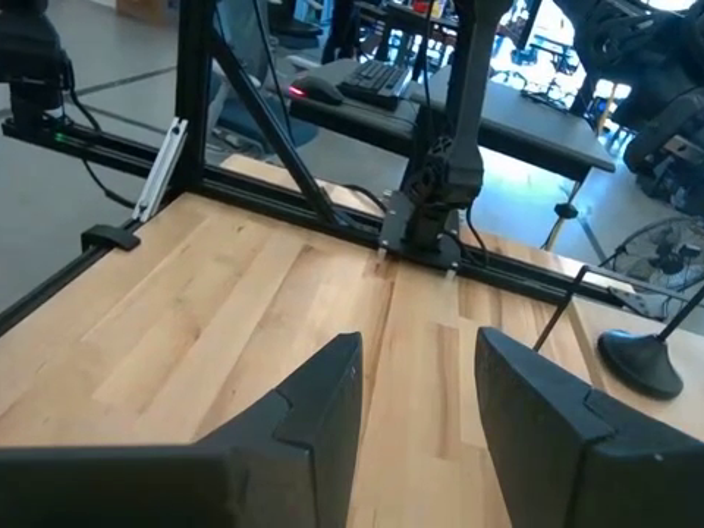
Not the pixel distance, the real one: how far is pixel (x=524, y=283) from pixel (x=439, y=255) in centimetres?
13.9 cm
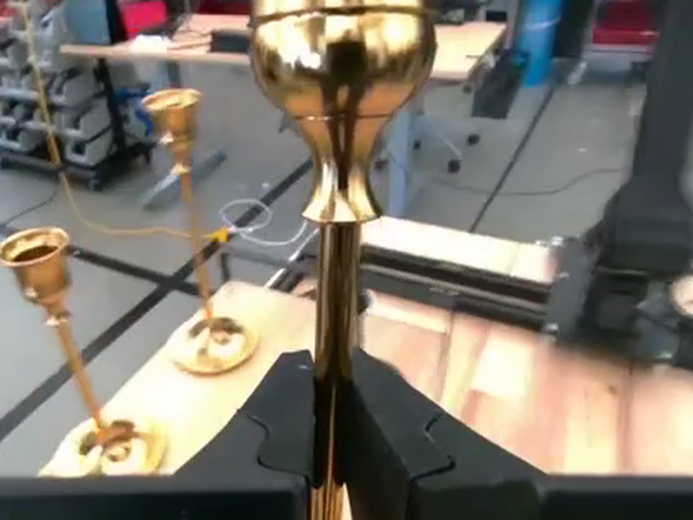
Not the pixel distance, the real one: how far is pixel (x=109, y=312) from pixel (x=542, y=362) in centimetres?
178.8 cm
